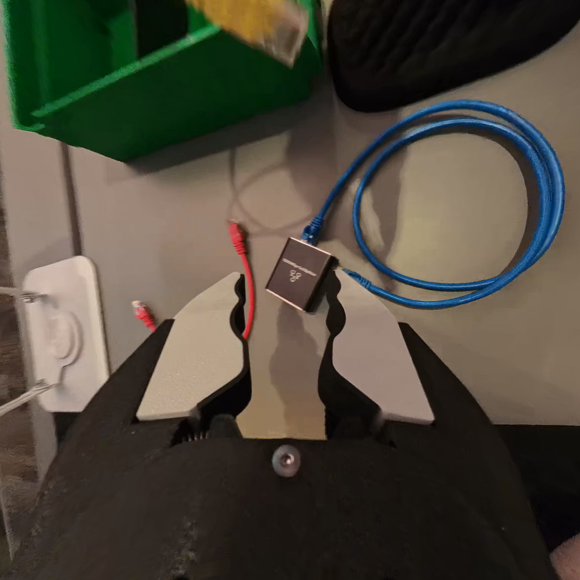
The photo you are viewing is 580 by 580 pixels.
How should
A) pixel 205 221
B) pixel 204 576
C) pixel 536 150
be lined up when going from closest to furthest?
pixel 204 576 → pixel 536 150 → pixel 205 221

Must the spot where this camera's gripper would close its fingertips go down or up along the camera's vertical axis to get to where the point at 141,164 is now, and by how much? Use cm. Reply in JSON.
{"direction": "up", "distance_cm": 15.6}

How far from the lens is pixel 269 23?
0.260 ft

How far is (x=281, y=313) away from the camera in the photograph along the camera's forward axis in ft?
0.86

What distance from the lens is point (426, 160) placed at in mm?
214

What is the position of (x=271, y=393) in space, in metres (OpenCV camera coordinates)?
(-0.020, 0.114, 0.267)

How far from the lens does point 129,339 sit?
332 millimetres

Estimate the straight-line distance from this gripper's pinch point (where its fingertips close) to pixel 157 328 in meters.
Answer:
0.08

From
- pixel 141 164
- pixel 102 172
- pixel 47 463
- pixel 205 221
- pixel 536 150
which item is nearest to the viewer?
pixel 536 150

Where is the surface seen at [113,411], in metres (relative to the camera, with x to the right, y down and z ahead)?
(-0.044, 0.030, 0.061)

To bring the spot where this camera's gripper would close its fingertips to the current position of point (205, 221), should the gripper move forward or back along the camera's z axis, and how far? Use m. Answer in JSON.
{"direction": "forward", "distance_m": 0.145}

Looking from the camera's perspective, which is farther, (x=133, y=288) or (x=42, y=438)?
(x=42, y=438)

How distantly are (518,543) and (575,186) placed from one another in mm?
255

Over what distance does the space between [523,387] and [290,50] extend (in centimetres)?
27.1

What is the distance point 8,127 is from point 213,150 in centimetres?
42.5

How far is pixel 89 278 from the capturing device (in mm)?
348

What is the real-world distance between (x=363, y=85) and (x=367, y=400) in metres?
0.26

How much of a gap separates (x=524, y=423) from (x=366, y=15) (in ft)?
1.20

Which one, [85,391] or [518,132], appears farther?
[85,391]

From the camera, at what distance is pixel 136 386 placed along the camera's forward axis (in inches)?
2.64

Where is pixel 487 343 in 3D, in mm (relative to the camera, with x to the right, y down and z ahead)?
(165, 45, 203)

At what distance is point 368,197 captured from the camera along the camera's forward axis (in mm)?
230

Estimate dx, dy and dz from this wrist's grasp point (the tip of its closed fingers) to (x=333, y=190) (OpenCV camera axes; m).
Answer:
(0.043, -0.087, 0.089)

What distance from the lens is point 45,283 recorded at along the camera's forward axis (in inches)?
15.02

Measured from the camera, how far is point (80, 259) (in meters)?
0.35

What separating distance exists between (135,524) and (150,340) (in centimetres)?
5.1

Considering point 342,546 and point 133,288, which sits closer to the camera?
point 342,546
